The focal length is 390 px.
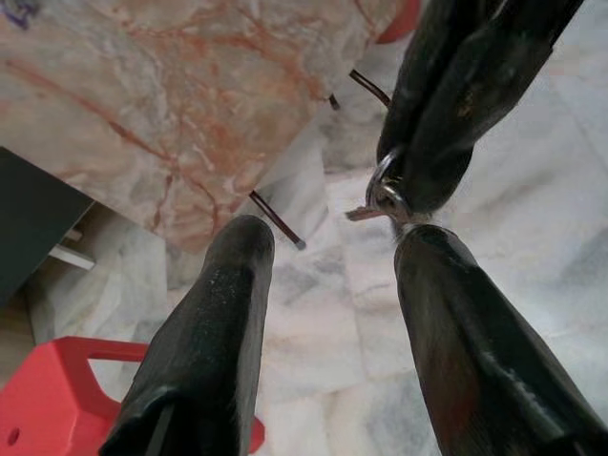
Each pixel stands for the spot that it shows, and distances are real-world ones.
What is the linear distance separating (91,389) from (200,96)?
576mm

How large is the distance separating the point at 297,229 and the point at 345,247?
175 mm

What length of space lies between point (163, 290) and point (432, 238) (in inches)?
51.89

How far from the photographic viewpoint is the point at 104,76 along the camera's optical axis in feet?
2.177

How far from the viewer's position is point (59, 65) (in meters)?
0.621

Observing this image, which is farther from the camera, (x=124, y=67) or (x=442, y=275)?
(x=124, y=67)

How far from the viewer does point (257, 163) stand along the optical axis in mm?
919

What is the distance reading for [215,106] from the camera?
31.56 inches

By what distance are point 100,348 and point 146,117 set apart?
0.484m

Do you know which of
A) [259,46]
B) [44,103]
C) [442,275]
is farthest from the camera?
[259,46]

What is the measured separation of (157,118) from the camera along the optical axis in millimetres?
744

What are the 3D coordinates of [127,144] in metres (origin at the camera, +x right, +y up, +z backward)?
(-0.332, 0.157, -0.732)

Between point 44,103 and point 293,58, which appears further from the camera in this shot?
point 293,58

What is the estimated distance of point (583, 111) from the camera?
0.868 metres

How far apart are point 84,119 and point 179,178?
208mm

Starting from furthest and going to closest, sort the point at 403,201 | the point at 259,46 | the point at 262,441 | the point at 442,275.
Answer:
the point at 262,441 > the point at 259,46 > the point at 403,201 > the point at 442,275

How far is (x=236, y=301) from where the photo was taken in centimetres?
6.4

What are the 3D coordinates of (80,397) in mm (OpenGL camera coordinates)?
(-371, -281, -646)

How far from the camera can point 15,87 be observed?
601 millimetres

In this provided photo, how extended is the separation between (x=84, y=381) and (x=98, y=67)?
1.785 ft

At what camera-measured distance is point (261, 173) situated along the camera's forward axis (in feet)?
3.067

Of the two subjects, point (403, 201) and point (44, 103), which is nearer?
point (403, 201)

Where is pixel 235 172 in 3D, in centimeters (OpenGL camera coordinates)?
(-15.7, 12.8, -89.2)
